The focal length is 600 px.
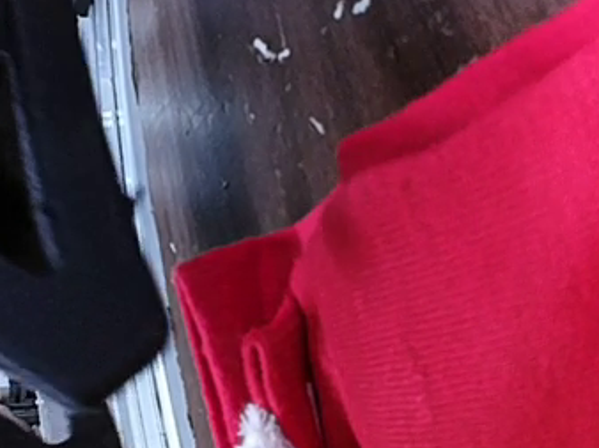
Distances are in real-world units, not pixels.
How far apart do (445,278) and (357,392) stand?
0.070ft

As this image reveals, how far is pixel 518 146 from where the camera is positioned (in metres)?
0.06

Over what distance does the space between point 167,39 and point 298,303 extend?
5.00 inches

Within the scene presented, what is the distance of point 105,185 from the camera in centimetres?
7.0

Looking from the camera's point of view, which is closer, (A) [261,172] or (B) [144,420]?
(A) [261,172]

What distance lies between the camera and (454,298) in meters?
0.07

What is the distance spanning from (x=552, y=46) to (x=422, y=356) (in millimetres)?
40

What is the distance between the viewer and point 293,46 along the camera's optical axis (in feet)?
0.38

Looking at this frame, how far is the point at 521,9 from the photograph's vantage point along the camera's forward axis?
68mm

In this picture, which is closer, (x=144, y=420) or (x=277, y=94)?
(x=277, y=94)

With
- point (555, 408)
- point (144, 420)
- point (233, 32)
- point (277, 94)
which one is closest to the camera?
point (555, 408)

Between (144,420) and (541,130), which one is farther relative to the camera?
(144,420)

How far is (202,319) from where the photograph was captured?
98 mm

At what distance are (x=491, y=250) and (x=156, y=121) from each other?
0.15 m

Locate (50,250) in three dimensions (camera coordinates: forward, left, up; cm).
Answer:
(6.4, 2.8, -0.3)

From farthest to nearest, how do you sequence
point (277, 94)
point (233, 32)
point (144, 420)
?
point (144, 420), point (233, 32), point (277, 94)

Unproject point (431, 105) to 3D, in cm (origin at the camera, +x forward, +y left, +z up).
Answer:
(7.8, -1.8, 1.6)

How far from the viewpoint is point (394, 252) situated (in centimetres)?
8.0

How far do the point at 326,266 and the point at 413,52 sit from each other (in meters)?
0.04

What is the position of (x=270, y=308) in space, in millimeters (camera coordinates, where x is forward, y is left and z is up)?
(99, 5, -14)

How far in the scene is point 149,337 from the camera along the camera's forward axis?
6.4 cm

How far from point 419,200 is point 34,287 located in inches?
1.90

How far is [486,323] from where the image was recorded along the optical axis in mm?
67
